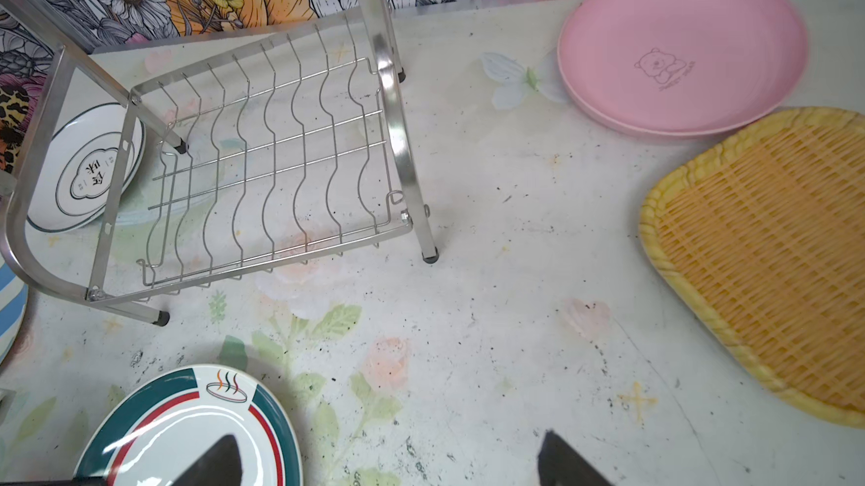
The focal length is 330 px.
Which half, top or bottom, does the steel dish rack at 281,180 occupy after the frame is given a three-quarter turn anticlockwise?
1) top 2) bottom
=> 1)
Where would you grab the yellow woven-look plate at 757,218, its left or right side, to pull it in toward the middle of the image?
1) right 2) left
=> 2)
